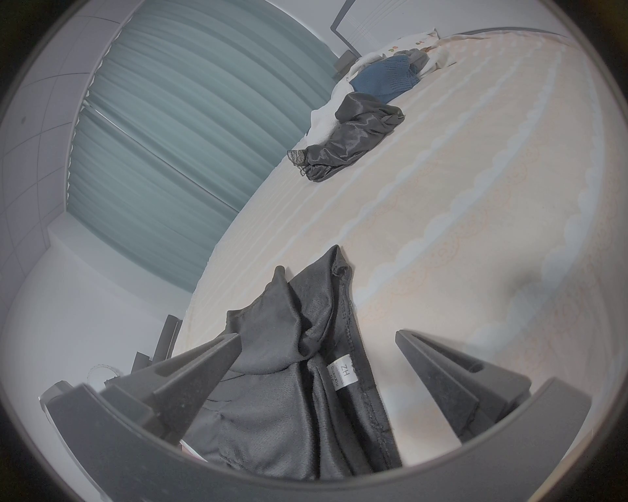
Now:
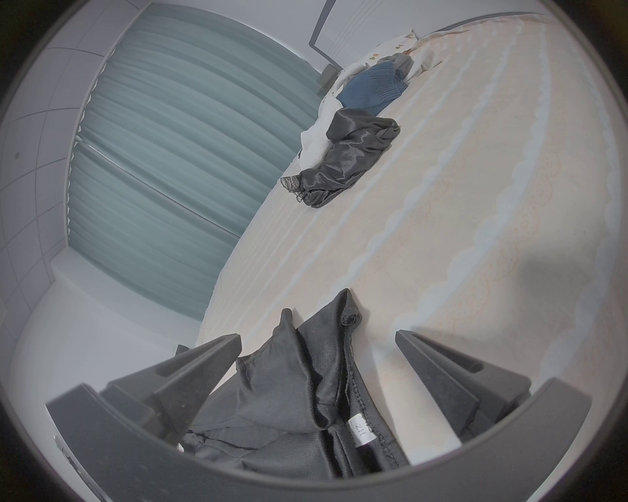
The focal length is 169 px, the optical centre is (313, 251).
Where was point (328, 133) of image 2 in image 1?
[337, 114]
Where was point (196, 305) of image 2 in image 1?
[190, 277]
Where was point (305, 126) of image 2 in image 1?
[316, 107]
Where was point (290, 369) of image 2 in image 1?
[278, 317]
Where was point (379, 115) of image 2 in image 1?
[388, 103]
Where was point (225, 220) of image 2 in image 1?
[226, 194]
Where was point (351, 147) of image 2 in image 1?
[356, 128]
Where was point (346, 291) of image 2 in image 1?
[336, 247]
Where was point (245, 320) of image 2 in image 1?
[239, 283]
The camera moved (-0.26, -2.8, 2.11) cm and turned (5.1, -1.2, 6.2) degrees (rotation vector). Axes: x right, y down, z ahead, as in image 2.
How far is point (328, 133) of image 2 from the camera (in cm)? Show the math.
Same point in image 1: (337, 114)
Lens distortion: too large to triangulate
Depth ≈ 24.7 cm
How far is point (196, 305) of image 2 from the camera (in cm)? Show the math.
Same point in image 1: (190, 277)
Lens distortion: too large to triangulate
Depth ≈ 202.5 cm
